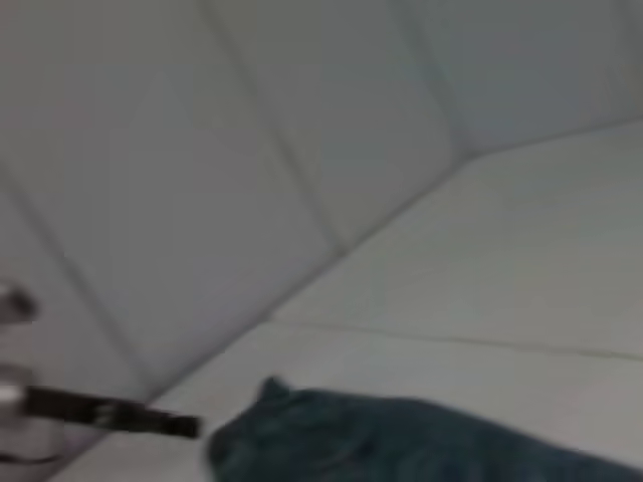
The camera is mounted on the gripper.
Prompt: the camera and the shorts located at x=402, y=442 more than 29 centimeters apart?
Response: yes

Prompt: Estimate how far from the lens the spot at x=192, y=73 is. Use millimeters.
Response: It's about 940 millimeters away.

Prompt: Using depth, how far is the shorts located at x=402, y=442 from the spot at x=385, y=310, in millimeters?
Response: It comes to 289 millimeters.

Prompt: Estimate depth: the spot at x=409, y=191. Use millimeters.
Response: Approximately 1175 millimeters.

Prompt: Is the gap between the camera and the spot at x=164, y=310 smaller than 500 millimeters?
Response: no

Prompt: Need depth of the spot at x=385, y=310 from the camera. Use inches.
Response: Around 30.5 inches.

